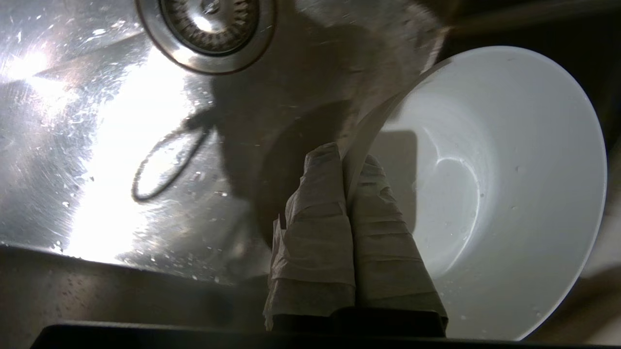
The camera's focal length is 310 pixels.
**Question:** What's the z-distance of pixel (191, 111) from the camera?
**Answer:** ~0.319 meters

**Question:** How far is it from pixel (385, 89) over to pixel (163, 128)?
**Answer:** ~0.255 meters

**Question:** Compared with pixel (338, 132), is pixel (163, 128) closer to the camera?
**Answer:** yes

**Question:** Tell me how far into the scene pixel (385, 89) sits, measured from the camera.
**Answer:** ~0.379 meters

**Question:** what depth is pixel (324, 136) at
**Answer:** ~0.374 meters

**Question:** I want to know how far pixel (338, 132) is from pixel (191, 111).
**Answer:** ~0.166 meters

